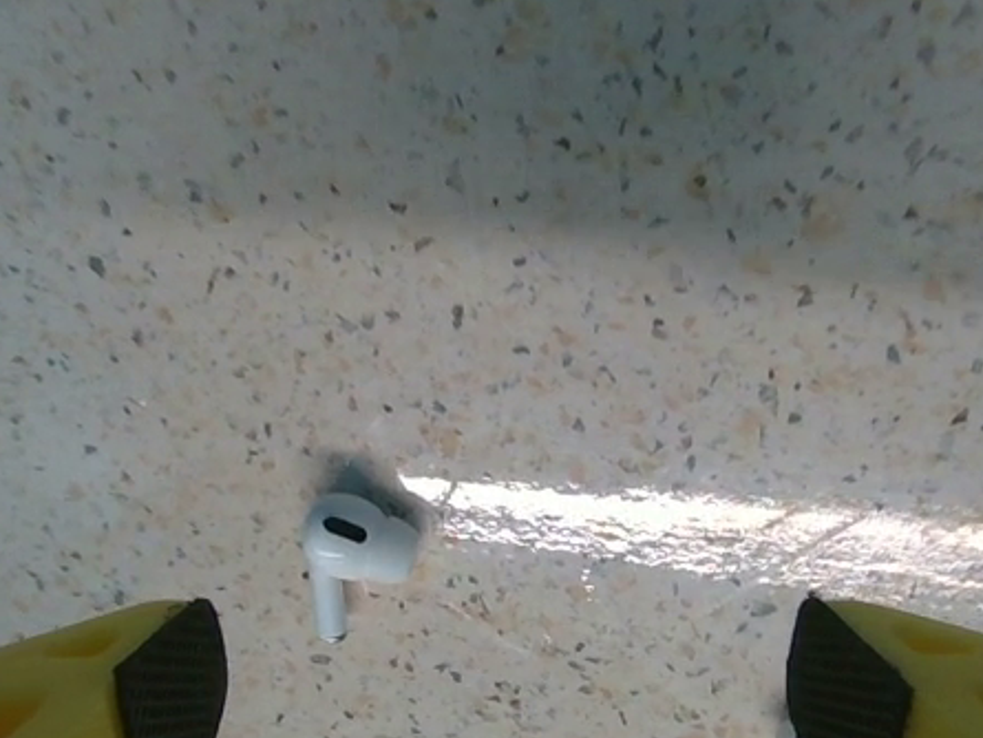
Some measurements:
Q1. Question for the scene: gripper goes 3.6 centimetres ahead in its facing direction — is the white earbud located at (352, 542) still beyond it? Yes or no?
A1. Yes.

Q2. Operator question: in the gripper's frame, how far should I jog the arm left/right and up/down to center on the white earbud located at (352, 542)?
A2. Move 2.7 centimetres to the left and 3.3 centimetres down.

